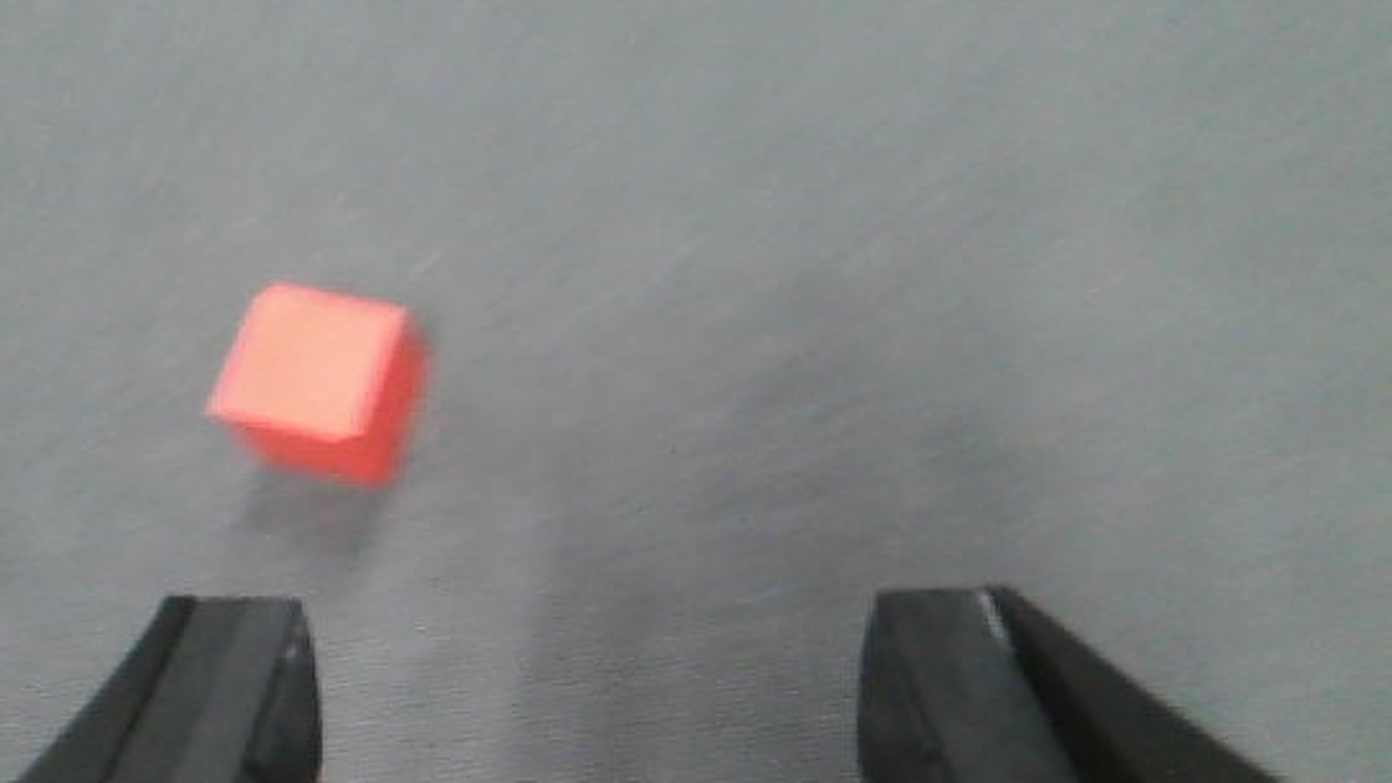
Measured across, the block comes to five centimetres.
